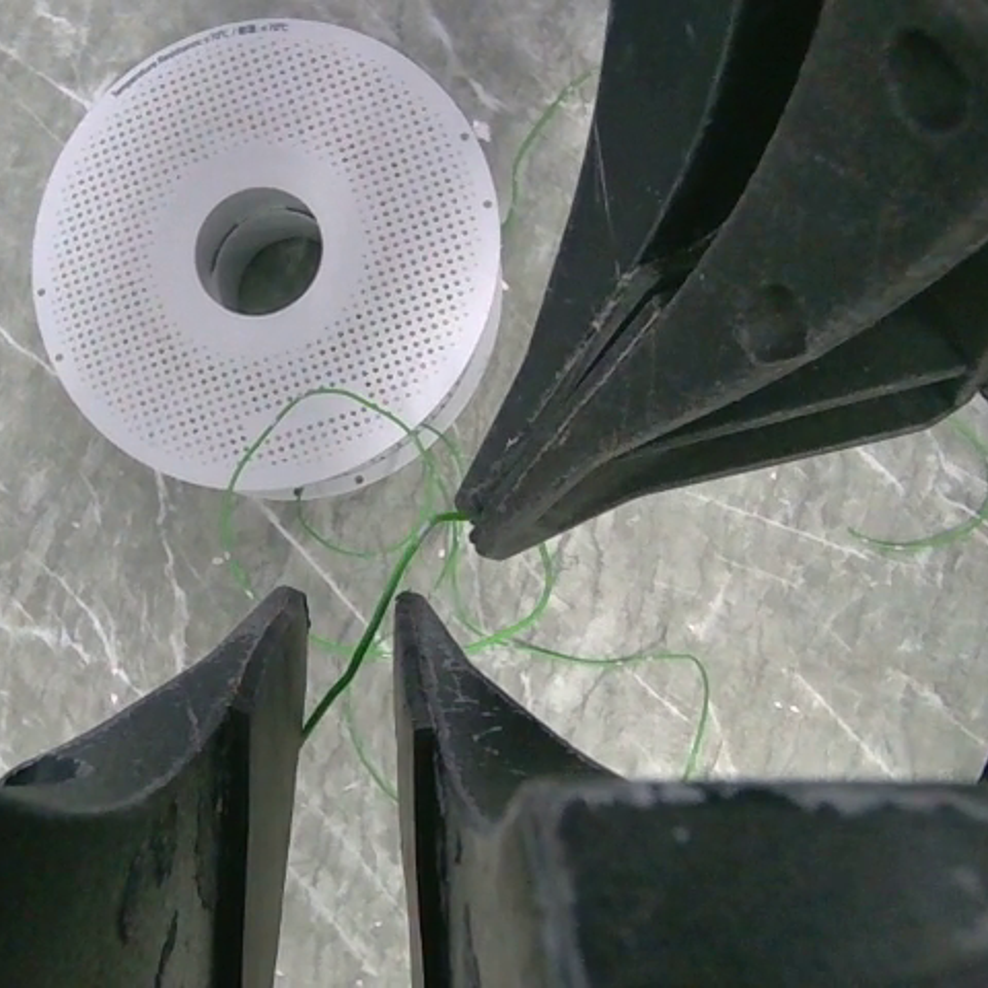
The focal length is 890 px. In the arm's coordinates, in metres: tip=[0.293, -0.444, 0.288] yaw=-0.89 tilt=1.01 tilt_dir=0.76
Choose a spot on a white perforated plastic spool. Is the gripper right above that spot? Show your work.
White perforated plastic spool: pixel (280, 108)
Where the gripper would land: (446, 603)
Gap right in the image ≈ -0.063 m
Gap up in the image ≈ 0.205 m
Image right, in the arm's axes = (cos(yaw), sin(yaw)) = (cos(-0.89), sin(-0.89)) = (0.629, -0.777)
Image up, in the arm's axes = (-sin(yaw), cos(yaw)) = (0.777, 0.629)
Move = gap right × image right + gap up × image up = -0.063 × (0.629, -0.777) + 0.205 × (0.777, 0.629) = (0.120, 0.178) m
Goal = tip + move = (0.293, -0.444) + (0.120, 0.178) = (0.413, -0.266) m
Length of the move = √(0.120² + 0.178²) = 0.215 m
Lined up (within 0.02 m)? 0.215 ≥ 0.02, so no
